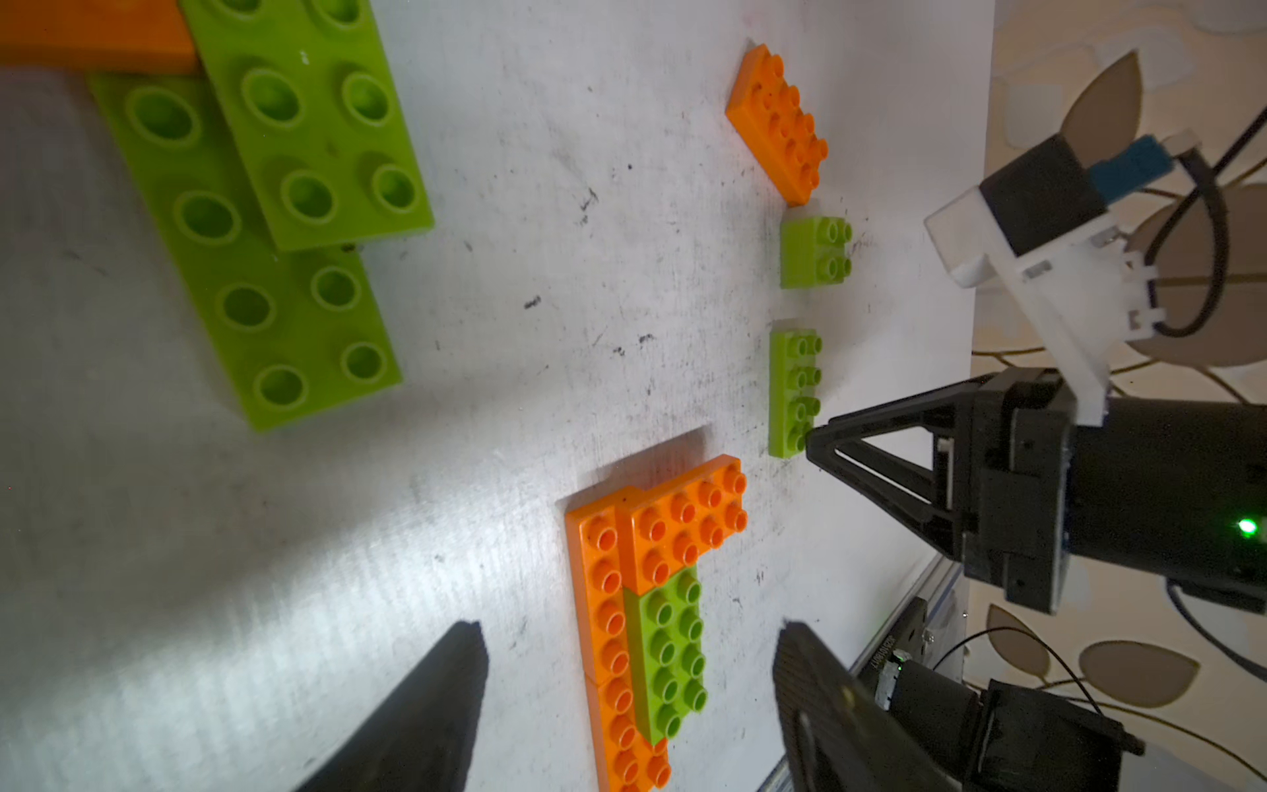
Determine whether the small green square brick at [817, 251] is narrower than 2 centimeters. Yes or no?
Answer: no
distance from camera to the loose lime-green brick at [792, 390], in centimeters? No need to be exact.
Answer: Approximately 23 centimeters.
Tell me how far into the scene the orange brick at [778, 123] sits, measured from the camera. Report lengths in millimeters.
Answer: Around 194 millimeters.
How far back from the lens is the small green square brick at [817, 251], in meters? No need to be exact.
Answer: It's 0.22 meters away.
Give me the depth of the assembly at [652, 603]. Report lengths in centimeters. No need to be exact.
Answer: Close to 16 centimeters.
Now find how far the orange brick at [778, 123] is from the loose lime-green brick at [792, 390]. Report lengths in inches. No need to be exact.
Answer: Straight line: 5 inches.
